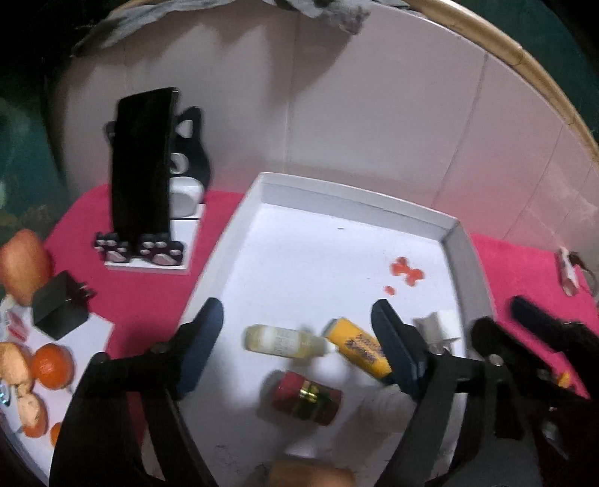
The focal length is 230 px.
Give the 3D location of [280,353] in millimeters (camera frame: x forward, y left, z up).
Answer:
(151, 11, -77)

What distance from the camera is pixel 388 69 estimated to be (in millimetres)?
158

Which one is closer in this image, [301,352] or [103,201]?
[301,352]

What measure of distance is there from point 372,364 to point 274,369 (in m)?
0.072

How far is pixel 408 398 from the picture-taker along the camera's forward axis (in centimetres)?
8.9

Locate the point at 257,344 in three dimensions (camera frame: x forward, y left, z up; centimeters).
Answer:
(15.2, 2.8, -7.1)

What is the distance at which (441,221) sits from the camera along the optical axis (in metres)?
0.243

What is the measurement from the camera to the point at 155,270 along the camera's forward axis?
190 millimetres

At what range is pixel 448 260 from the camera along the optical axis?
239 millimetres

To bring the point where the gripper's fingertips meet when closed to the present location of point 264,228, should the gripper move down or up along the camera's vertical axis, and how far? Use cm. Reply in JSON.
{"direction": "up", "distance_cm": 5.2}

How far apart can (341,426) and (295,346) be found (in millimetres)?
72

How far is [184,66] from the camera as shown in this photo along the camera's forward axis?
0.163 meters

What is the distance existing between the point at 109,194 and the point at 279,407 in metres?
0.237

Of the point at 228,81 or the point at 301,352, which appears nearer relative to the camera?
the point at 301,352

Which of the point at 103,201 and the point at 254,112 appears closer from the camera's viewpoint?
the point at 254,112

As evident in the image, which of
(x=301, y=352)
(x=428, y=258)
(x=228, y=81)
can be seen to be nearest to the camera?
(x=301, y=352)

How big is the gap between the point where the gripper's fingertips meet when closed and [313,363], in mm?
63

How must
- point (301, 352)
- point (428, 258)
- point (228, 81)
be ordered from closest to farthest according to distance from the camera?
point (301, 352)
point (228, 81)
point (428, 258)

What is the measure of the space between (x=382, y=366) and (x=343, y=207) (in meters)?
0.173

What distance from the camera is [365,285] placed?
20.9 centimetres

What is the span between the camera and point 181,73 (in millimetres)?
168

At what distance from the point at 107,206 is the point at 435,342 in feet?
1.353

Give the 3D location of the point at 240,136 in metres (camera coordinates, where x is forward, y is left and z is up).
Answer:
(0.226, 0.060, 0.117)

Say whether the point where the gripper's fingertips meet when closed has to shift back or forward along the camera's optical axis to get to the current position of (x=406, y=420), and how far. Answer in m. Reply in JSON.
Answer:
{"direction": "back", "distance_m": 0.045}

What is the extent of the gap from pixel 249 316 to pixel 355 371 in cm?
9.5

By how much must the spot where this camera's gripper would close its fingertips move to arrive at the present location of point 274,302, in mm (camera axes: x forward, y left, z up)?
(60, 18, -13)

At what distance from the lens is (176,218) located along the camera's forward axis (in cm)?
22.7
